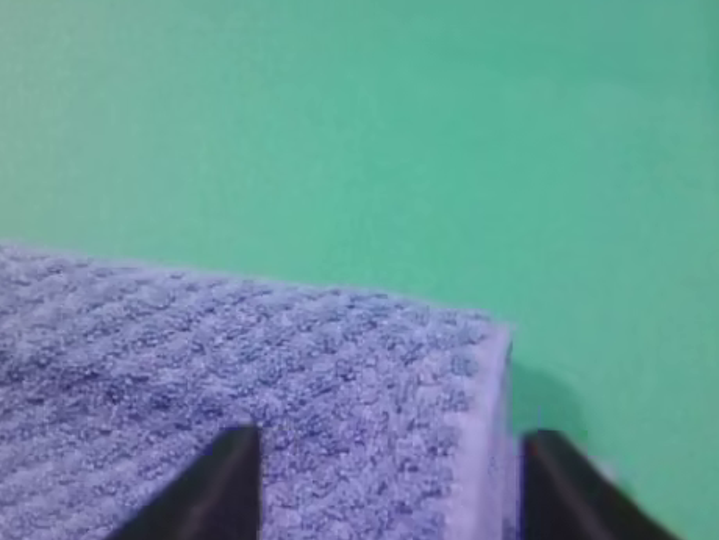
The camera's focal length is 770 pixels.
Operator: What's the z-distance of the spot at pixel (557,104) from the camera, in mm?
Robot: 233 millimetres
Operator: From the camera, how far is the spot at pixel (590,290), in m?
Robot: 0.210 metres
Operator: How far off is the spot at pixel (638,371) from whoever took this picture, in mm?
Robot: 201 millimetres
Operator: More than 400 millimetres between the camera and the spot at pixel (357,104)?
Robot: no
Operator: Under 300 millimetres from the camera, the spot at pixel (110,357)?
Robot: yes
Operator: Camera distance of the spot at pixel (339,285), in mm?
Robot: 213 millimetres
